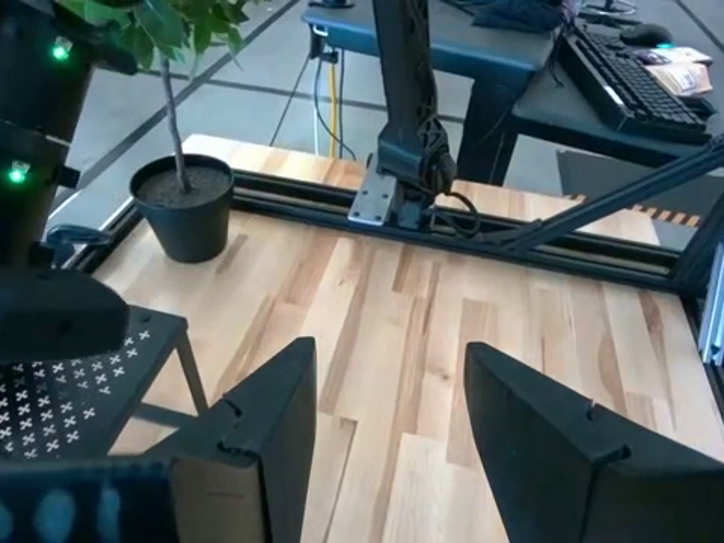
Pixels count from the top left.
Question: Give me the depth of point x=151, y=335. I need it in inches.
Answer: About 13.4 inches.

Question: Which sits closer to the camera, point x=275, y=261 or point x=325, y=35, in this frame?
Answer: Point x=275, y=261.

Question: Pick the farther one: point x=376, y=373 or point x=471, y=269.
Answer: Point x=471, y=269.

